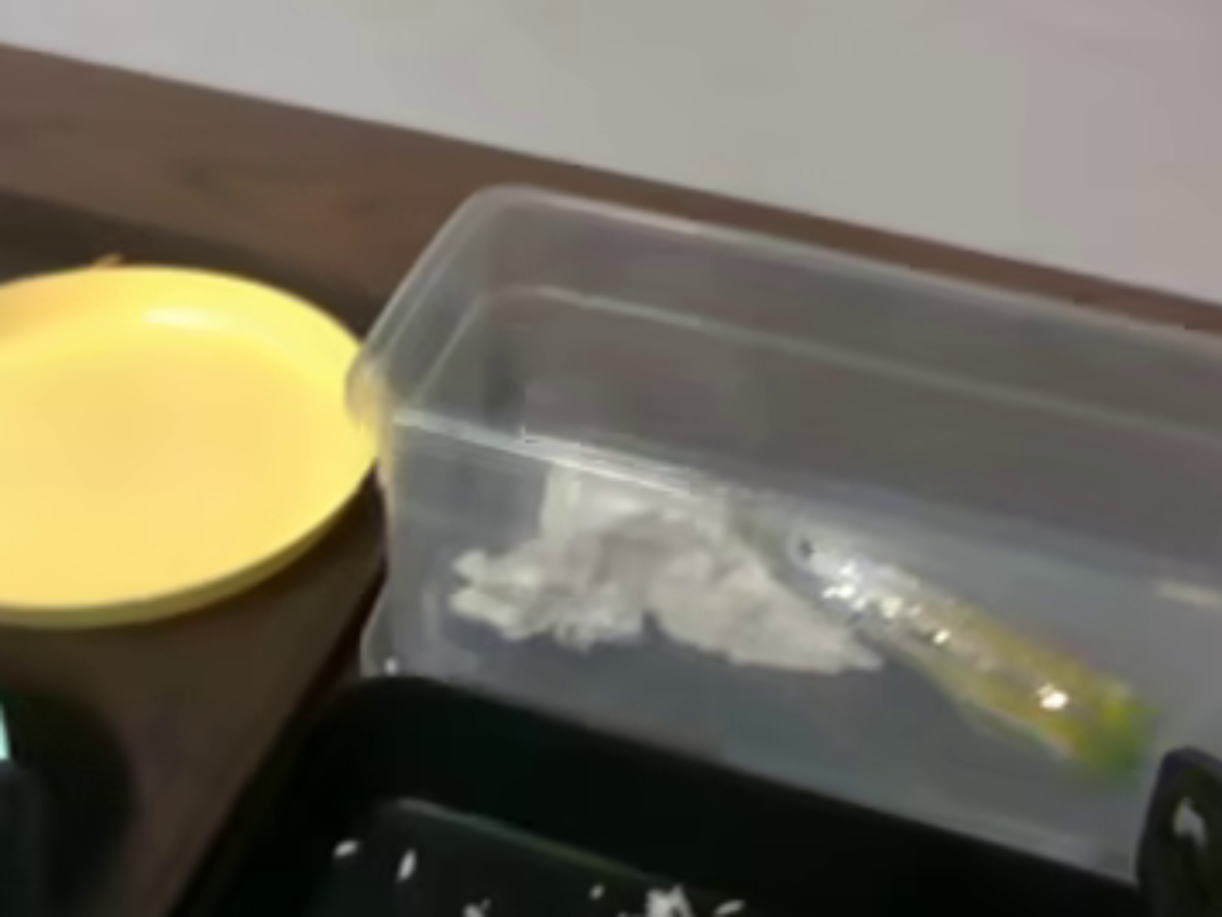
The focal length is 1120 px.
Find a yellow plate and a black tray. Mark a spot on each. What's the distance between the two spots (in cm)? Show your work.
Yellow plate: pixel (87, 448), depth: about 38.4 cm
Black tray: pixel (537, 812), depth: about 28.6 cm
Difference in the image plane: about 18.4 cm
Depth difference = 38.4 - 28.6 = 9.8 cm
Distance = sqrt(difference in the image plane^2 + depth difference^2) = sqrt(18.4^2 + 9.8^2) = 20.8 cm
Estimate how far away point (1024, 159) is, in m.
0.563
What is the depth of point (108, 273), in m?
0.439
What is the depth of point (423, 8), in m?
0.596
